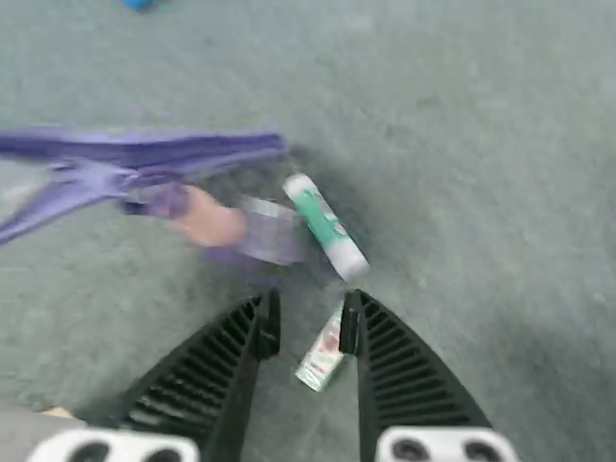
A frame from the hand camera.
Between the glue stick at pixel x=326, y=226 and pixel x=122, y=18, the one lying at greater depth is pixel x=122, y=18.
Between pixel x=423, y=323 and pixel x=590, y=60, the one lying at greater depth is pixel x=590, y=60.
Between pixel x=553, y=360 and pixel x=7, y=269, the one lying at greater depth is pixel x=7, y=269.
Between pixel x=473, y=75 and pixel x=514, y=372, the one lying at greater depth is pixel x=473, y=75.
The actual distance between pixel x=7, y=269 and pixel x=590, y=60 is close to 50.1 centimetres.
